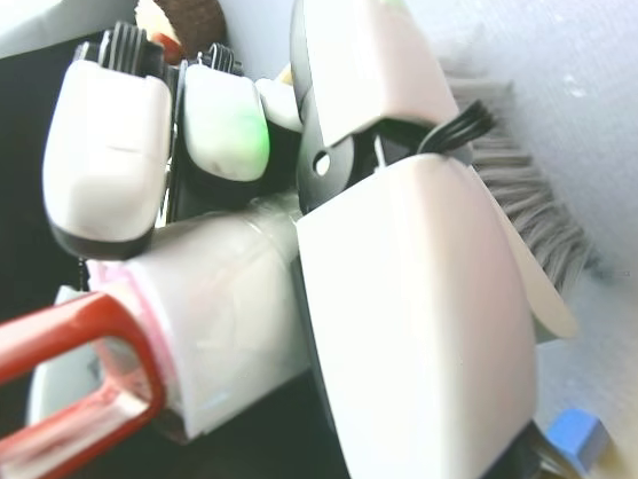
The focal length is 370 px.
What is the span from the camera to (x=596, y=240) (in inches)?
7.24

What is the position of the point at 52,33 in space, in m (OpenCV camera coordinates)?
(-0.251, -0.194, 0.330)

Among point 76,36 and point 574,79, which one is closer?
point 574,79

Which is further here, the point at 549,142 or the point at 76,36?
the point at 76,36

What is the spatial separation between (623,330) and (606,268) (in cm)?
4.0

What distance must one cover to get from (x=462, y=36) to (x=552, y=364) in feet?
0.711

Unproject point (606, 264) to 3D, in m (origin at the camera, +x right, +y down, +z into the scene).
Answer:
(0.148, 0.013, 0.185)

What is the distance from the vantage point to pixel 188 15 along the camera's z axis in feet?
1.036

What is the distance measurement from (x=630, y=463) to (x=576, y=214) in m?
0.194

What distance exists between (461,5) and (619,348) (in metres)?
0.205

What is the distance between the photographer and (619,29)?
141 mm

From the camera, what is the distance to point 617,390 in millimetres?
214

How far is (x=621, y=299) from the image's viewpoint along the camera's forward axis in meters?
0.187

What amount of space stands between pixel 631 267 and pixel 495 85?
0.372 feet

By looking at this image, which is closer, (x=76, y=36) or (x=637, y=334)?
(x=637, y=334)

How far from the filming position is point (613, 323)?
19.7 cm

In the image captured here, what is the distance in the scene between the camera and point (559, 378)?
0.246 m

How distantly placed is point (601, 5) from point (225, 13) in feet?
0.994

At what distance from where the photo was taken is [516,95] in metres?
0.182

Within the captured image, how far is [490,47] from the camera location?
180 millimetres

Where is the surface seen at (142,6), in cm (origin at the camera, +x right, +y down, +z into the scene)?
(-15.1, -20.0, 30.7)
